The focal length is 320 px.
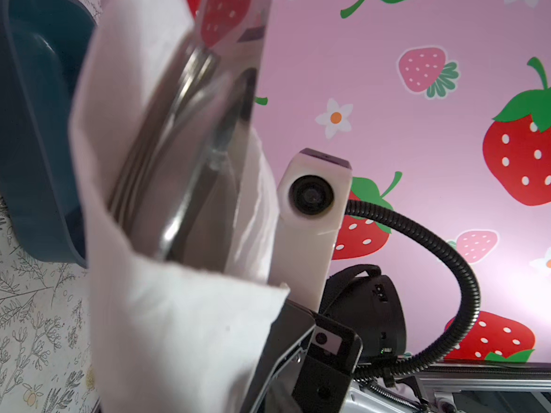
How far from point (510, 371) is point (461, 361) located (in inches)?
3.34

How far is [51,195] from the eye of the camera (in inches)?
8.90

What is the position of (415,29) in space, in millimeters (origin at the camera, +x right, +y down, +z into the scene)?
(209, -260, 568)

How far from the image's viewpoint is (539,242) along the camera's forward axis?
692mm

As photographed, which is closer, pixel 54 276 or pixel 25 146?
pixel 25 146

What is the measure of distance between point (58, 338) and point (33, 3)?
1.034ft

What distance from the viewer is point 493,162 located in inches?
25.17

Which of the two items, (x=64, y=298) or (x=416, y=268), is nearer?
(x=64, y=298)

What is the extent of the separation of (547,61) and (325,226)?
1.980 feet

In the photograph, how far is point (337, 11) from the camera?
21.76 inches

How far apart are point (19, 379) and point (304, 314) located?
277mm

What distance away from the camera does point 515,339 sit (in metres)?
0.772

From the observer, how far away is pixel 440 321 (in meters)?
0.743

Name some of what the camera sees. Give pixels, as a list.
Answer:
- shiny utensils (186, 124)

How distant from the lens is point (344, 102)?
1.952 feet

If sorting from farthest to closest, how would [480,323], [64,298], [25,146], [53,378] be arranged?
[480,323] → [64,298] → [53,378] → [25,146]

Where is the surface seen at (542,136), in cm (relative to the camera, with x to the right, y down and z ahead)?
(41.7, -10.5, 62.8)

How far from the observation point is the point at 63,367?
11.94 inches
